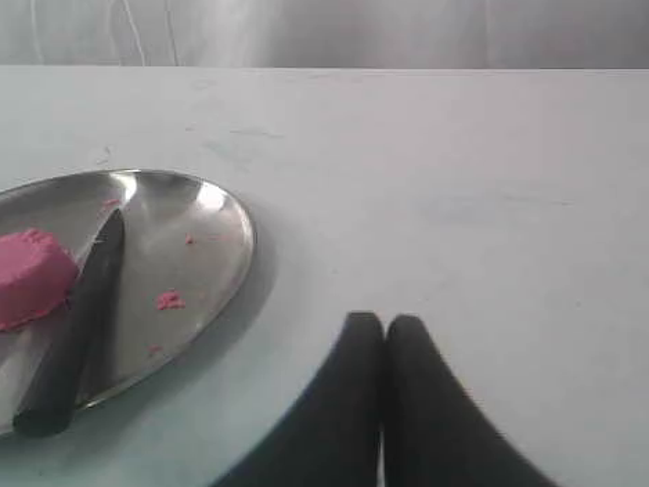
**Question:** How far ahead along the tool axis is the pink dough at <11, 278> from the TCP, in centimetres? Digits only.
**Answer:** 26.6

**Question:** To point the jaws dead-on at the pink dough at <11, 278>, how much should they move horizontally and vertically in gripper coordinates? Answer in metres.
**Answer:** left 0.218, down 0.128

